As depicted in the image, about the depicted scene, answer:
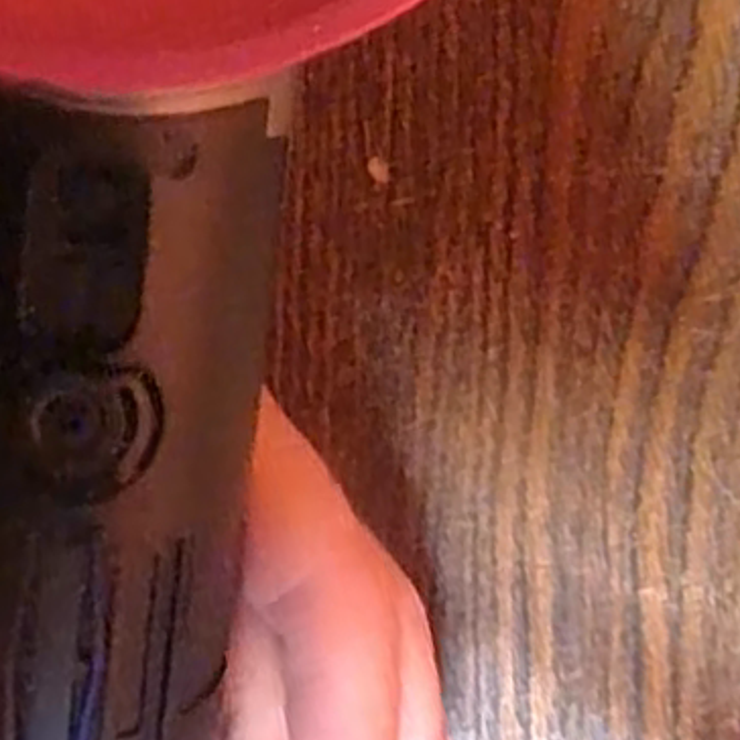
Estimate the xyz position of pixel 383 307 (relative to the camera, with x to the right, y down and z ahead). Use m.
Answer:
(0.002, -0.012, 0.215)

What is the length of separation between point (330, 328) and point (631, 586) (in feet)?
0.230

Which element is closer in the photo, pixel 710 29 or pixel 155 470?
pixel 155 470

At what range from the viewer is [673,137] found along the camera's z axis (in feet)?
0.722

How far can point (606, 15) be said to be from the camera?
0.222 metres

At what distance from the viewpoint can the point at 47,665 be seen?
122 mm

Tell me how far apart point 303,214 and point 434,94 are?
34 mm

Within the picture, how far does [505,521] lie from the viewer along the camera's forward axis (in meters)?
0.213

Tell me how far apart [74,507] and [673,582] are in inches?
5.12

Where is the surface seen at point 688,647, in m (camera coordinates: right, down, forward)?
(0.055, 0.048, 0.212)

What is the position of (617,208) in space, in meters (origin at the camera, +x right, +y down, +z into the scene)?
(0.047, -0.031, 0.219)

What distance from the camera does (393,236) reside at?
0.710 ft

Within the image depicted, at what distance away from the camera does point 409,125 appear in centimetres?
21.8

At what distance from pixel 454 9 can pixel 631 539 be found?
0.341 feet

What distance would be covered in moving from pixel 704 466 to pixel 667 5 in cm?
8.8

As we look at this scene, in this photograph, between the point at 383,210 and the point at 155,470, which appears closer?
the point at 155,470

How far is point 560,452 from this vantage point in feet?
0.705

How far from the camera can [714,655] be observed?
21.3cm

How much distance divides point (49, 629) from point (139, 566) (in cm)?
1.1

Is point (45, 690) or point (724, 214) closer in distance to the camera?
point (45, 690)

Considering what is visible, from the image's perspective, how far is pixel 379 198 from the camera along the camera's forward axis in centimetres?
21.7
